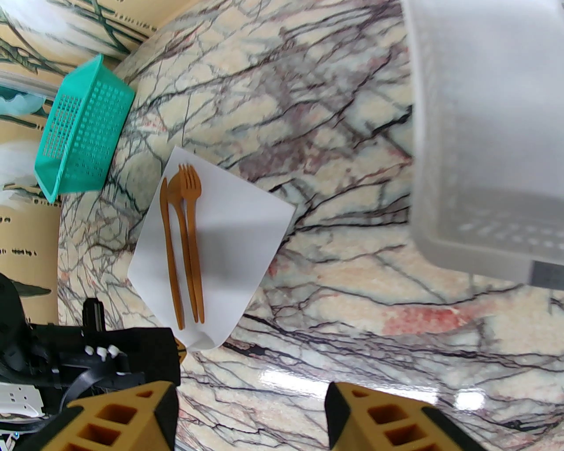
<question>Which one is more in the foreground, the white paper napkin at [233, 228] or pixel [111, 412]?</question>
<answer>Pixel [111, 412].</answer>
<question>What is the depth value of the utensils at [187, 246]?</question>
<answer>Approx. 31.9 cm.</answer>
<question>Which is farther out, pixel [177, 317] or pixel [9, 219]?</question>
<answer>Pixel [9, 219].</answer>
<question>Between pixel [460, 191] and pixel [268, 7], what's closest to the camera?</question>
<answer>Pixel [460, 191].</answer>
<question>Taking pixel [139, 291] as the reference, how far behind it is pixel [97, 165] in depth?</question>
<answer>Approx. 7.3 cm.</answer>
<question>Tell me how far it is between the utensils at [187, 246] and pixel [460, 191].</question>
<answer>Approx. 26.8 cm.</answer>
